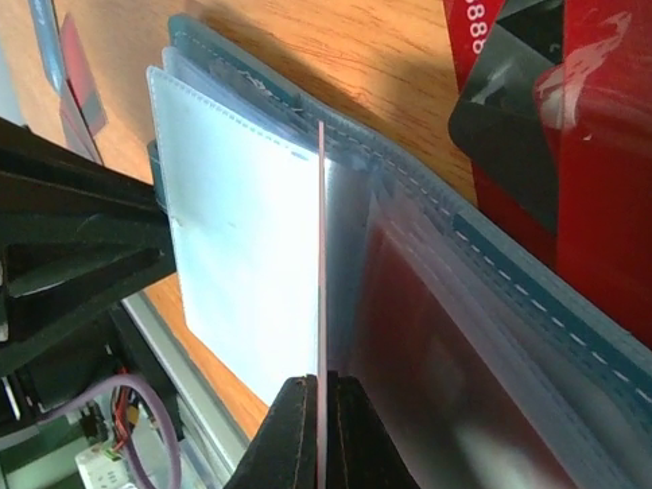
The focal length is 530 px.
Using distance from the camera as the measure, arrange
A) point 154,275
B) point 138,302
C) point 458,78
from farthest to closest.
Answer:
point 138,302 > point 154,275 > point 458,78

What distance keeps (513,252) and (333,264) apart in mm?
35

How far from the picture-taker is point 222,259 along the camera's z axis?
135mm

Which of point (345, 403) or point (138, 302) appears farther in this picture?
point (138, 302)

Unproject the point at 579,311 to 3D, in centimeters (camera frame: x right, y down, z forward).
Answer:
(3.2, 0.8, 6.7)

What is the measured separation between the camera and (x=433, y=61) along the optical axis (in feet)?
0.26

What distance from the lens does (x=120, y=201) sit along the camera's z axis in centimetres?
16.2

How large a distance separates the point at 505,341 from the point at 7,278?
15.1 centimetres

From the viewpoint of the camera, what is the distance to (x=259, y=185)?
106 millimetres

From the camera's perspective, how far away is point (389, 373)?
0.10 metres

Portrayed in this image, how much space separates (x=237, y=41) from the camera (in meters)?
0.12

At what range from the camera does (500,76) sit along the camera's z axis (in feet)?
0.22

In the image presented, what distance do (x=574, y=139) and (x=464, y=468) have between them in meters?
0.06

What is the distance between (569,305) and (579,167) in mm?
18

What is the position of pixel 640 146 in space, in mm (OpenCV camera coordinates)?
(34, -11, 57)

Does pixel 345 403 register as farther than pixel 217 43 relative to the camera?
No

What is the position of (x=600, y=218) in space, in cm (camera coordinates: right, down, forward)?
(3.3, -0.3, 6.4)

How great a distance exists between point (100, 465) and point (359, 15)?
0.84 m

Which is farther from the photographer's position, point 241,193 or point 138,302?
point 138,302

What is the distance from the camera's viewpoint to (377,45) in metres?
0.09

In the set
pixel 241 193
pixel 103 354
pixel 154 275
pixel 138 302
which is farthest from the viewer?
pixel 103 354

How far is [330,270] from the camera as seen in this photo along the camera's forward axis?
9.9 centimetres

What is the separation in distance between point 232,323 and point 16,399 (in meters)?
0.26
